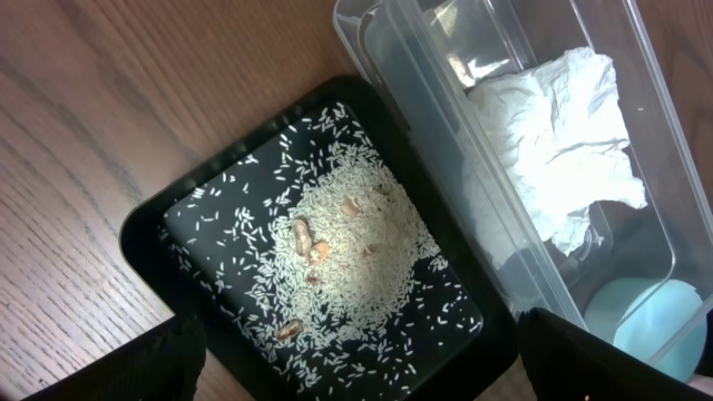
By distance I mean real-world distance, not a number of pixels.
[INFO] Euclidean distance the spot at pixel (607,330) to the spot at pixel (416,341): 17.5 centimetres.
[INFO] estimated depth of the spot at pixel (167,163): 24.5 centimetres.
[INFO] the spot at pixel (305,216) camera depth: 27.2 centimetres.
[INFO] estimated depth of the spot at pixel (607,330): 32.3 centimetres.
[INFO] the spot at pixel (274,184) depth: 26.4 centimetres.
[INFO] the spot at pixel (167,163) to the spot at pixel (274,184) dist: 7.3 centimetres.
[INFO] camera-to-spot at pixel (416,341) distance: 31.6 centimetres.
[INFO] the spot at pixel (365,297) observed depth: 29.7 centimetres.
